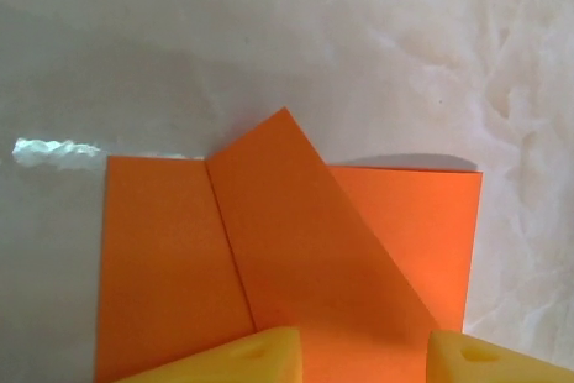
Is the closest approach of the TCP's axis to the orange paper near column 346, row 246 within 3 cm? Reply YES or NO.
YES
